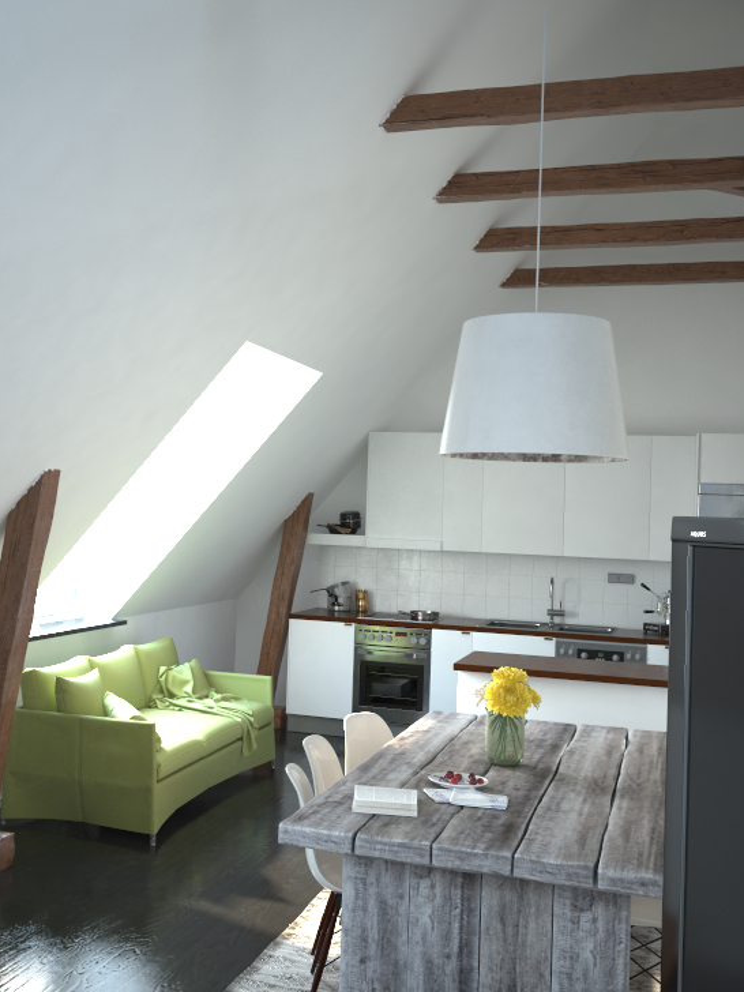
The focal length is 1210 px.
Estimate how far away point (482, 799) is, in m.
3.974
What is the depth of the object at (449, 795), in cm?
402.7
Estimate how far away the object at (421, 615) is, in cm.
943.6
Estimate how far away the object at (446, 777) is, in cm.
421.6
